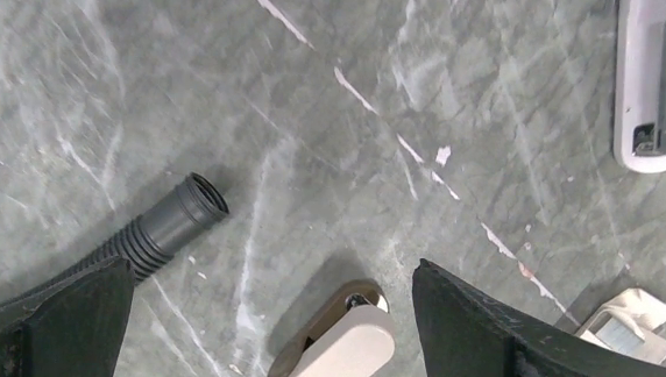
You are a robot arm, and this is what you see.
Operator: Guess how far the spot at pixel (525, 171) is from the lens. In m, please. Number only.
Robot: 0.24
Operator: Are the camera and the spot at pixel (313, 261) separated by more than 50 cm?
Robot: no
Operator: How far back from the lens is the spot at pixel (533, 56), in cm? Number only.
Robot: 23
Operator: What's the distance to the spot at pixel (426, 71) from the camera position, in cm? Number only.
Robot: 23
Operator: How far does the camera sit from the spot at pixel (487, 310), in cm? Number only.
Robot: 10
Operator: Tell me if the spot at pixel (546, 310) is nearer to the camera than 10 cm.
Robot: no
